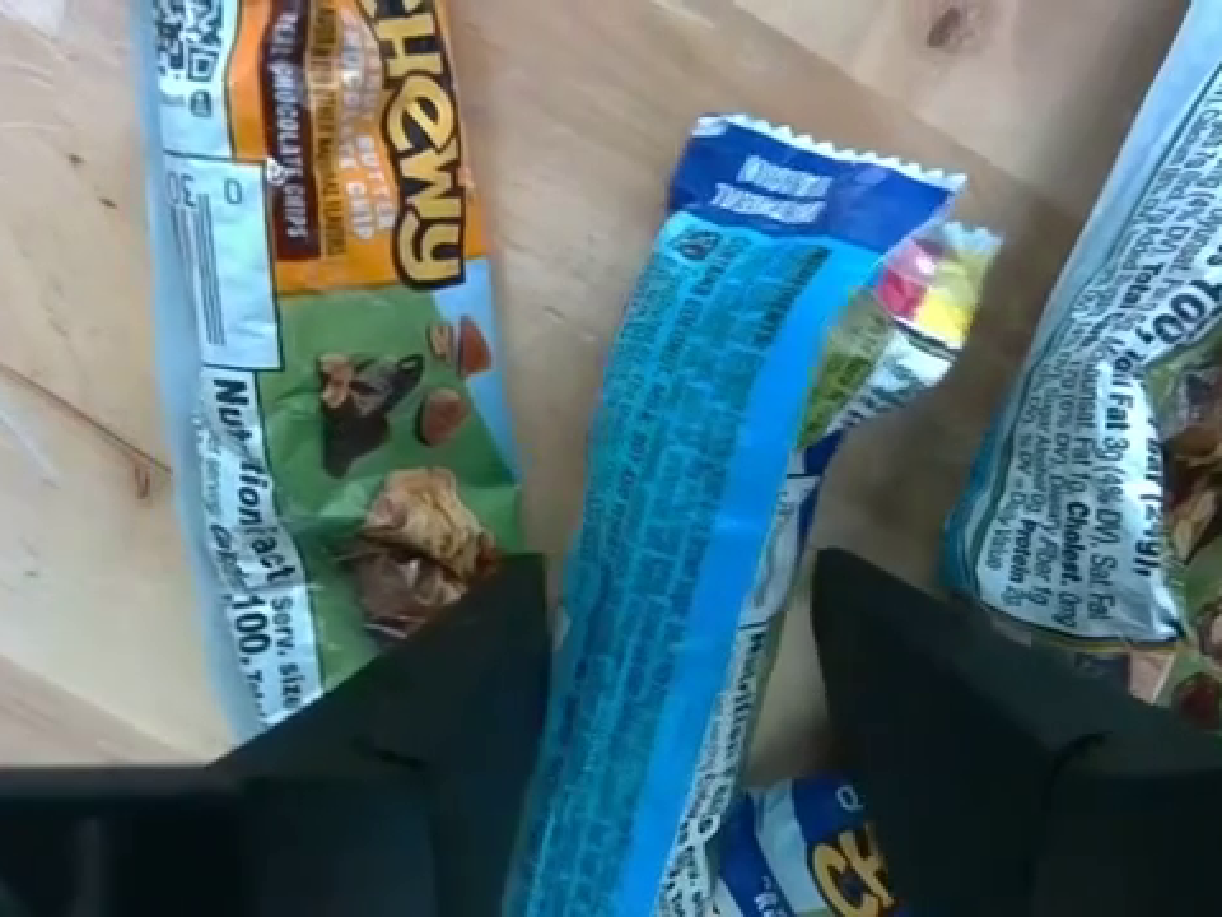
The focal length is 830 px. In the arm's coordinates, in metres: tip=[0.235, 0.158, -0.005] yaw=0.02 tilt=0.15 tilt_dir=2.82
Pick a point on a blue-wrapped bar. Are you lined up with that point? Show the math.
Blue-wrapped bar: at (686, 485)
Spot straight below the gripper: (700, 597)
Offset right in the image ≈ -0.002 m
Offset up in the image ≈ 0.024 m
Image right, in the arm's axes = (cos(yaw), sin(yaw)) = (cos(0.02), sin(0.02)) = (1.000, 0.020)
Image up, in the arm's axes = (-sin(yaw), cos(yaw)) = (-0.020, 1.000)
Move = offset right · image right + offset up · image up = -0.002 · (1.000, 0.020) + 0.024 · (-0.020, 1.000) = (-0.002, 0.024) m
Goal = tip + move = (0.235, 0.158) + (-0.002, 0.024) = (0.233, 0.182) m
Length of the move = √((-0.002)² + 0.024²) = 0.024 m
Lined up (within 0.02 m)? 0.024 ≥ 0.02, so no
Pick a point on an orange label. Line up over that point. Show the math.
Orange label: at (332, 166)
Spot straight below the gripper: (700, 597)
Offset right in the image ≈ -0.044 m
Offset up in the image ≈ 0.054 m
Image right, in the arm's axes = (cos(yaw), sin(yaw)) = (cos(0.02), sin(0.02)) = (1.000, 0.020)
Image up, in the arm's axes = (-sin(yaw), cos(yaw)) = (-0.020, 1.000)
Move = offset right · image right + offset up · image up = -0.044 · (1.000, 0.020) + 0.054 · (-0.020, 1.000) = (-0.045, 0.053) m
Goal = tip + move = (0.235, 0.158) + (-0.045, 0.053) = (0.190, 0.211) m
Length of the move = √((-0.045)² + 0.053²) = 0.070 m
Already lined up (within 0.02 m)? 0.070 ≥ 0.02, so no
